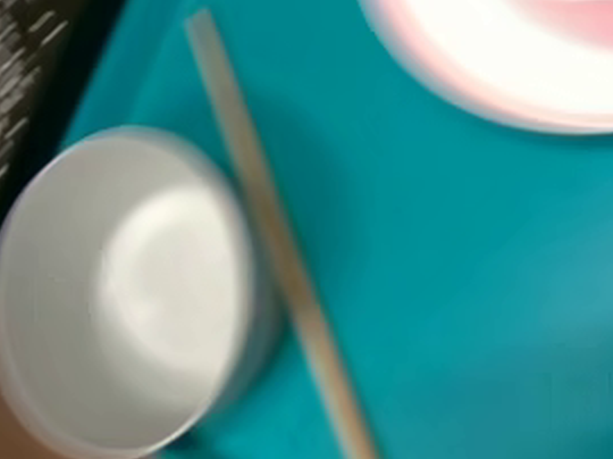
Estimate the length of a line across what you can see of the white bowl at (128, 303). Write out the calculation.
Real size ≈ 11.2 cm
Edges: (35, 183), (205, 410)
Size in pixels = sqrt((205 - 35)^2 + (410 - 183)^2) = 284 px
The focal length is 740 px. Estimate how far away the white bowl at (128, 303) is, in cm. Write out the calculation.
Distance = focal length * real size / size in pixels = 740 * 11.2 / 284 = 29.2 cm
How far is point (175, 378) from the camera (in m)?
0.31
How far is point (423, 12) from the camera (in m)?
0.26
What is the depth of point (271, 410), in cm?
29.5
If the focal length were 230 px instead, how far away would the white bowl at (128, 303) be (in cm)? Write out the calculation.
Distance = focal length * real size / size in pixels = 230 * 11.2 / 284 = 9.1 cm
